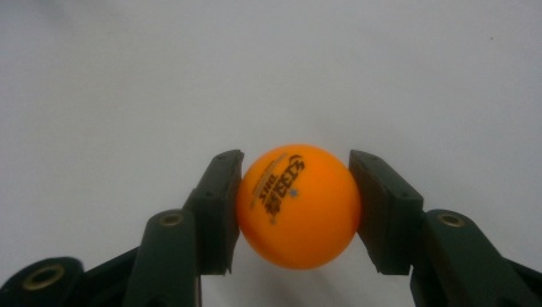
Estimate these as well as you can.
Would a 1.6 cm slot accommodate the orange ball seen at <298, 195> widthwise?
A) No
B) Yes
A) No
